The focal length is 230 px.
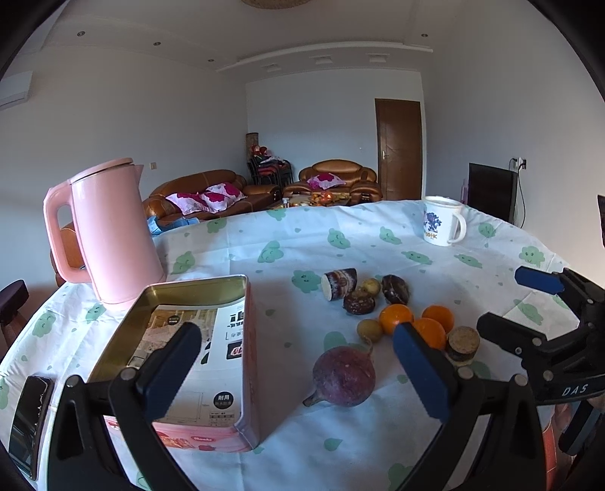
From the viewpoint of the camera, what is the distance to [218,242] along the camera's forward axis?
44.5 centimetres

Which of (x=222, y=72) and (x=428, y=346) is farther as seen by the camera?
(x=222, y=72)

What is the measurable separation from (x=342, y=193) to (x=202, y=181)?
6.507 ft

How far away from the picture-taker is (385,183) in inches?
162.48

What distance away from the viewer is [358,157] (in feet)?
13.29

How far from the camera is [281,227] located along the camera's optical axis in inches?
19.16

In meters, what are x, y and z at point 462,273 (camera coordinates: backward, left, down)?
(-0.331, -0.281, 0.045)

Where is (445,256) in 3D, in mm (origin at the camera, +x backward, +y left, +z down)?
(-399, -286, 18)

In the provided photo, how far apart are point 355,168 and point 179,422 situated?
4.06 metres

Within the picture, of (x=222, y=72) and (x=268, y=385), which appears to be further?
(x=222, y=72)

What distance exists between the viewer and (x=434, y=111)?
2.93 m

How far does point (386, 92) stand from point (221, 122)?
3.09m

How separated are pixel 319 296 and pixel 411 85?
4766 mm

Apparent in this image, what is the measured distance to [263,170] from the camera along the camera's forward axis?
4.04 meters

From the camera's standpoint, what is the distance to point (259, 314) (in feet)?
0.91

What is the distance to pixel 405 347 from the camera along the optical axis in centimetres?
9.1

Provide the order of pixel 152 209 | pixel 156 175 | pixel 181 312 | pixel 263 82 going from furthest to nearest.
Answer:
pixel 263 82 → pixel 156 175 → pixel 152 209 → pixel 181 312

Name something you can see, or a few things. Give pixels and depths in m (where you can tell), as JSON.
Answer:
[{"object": "phone", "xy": [30, 411]}, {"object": "purple round fruit", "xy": [344, 377], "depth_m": 0.140}]
